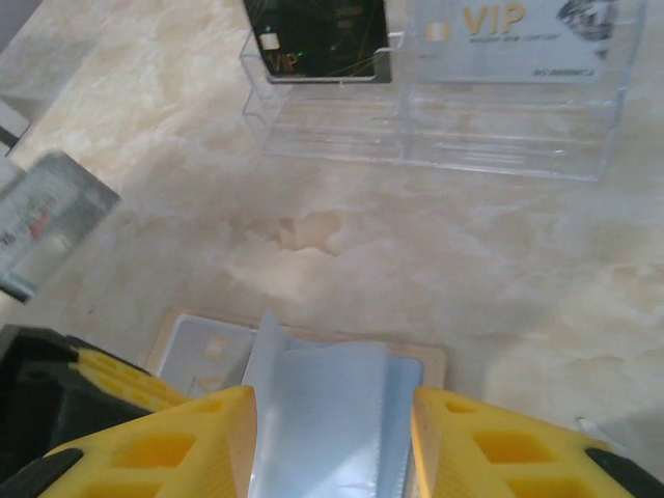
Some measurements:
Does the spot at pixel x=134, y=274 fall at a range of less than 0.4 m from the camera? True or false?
true
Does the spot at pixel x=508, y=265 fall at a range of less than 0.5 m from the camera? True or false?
true
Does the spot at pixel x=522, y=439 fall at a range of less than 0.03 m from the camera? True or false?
false
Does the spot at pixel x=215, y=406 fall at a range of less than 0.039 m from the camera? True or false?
false
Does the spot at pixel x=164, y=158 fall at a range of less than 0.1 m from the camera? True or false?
false
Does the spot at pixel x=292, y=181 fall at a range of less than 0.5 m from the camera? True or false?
true
